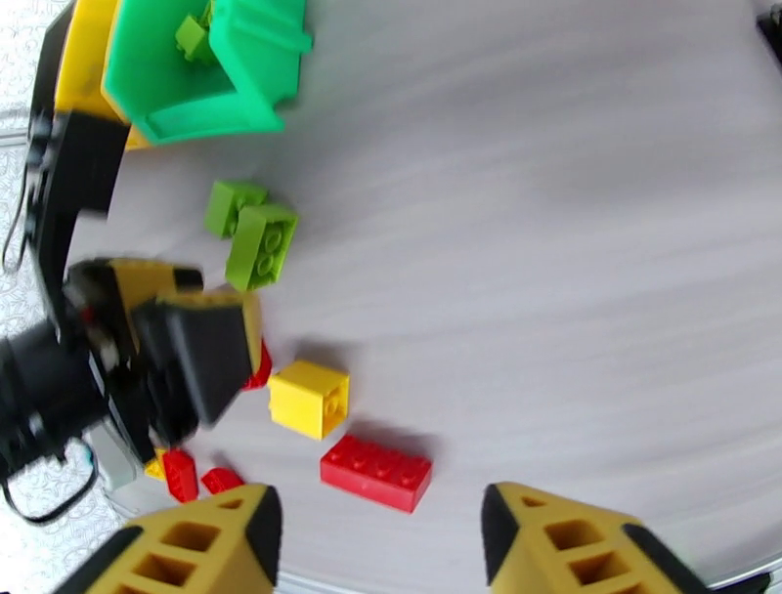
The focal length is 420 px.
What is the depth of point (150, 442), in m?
0.144
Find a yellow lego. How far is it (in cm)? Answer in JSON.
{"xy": [307, 398], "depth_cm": 22.7}
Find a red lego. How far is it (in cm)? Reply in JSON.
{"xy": [375, 474], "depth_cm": 22.7}
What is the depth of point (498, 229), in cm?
19.3
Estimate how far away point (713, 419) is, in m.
0.159
